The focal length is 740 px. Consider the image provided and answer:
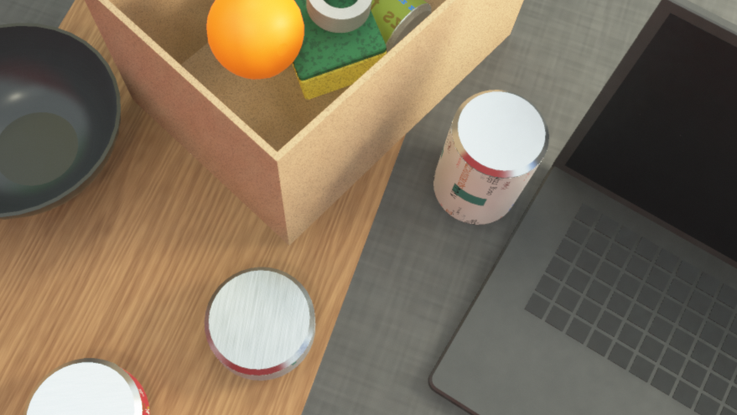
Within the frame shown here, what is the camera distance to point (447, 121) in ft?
2.229

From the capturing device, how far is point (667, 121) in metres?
0.549

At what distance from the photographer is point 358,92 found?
49.8 centimetres

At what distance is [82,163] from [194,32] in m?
0.152

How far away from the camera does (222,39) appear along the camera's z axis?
0.529 meters

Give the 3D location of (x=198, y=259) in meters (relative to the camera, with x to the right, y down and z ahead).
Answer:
(-0.142, 0.043, 0.619)

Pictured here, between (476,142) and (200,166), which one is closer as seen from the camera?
(476,142)

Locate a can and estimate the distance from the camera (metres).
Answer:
[260, 324], 0.567 metres

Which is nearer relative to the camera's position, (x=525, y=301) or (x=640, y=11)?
(x=525, y=301)

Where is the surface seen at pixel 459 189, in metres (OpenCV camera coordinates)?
(0.073, -0.015, 0.589)

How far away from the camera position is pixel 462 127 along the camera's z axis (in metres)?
0.554

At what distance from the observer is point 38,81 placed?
0.653 metres

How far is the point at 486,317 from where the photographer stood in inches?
23.73

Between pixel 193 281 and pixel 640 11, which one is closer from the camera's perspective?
pixel 193 281

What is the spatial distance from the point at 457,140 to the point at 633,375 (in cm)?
23.8

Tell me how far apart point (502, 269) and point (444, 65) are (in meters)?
0.176

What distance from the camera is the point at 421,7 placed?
0.645 meters

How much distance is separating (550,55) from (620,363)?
29.6 cm
